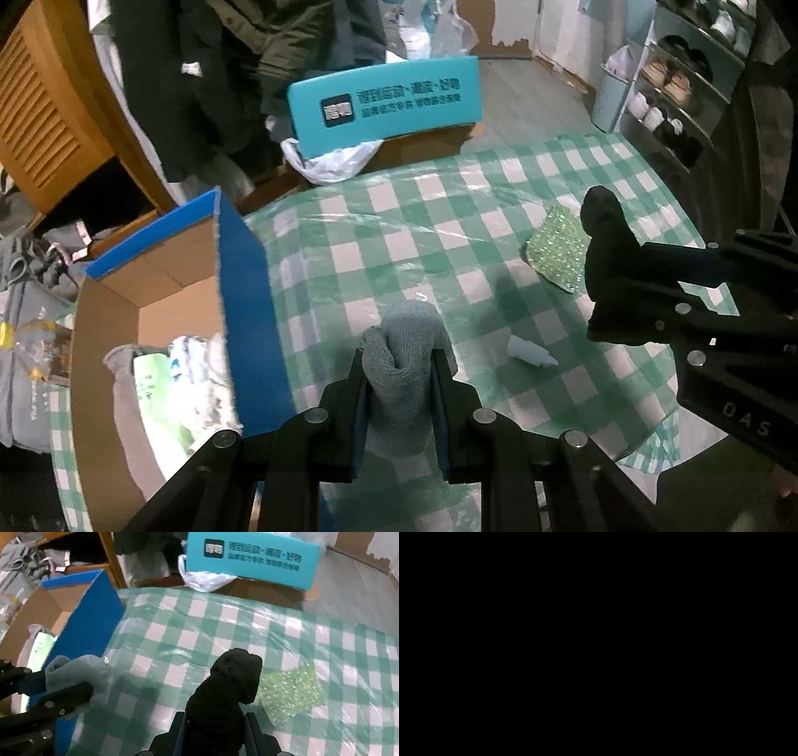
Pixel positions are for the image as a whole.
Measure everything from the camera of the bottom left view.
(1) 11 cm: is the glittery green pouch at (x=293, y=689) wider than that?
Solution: No.
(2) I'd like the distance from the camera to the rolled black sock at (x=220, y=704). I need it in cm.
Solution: About 11.6 cm.
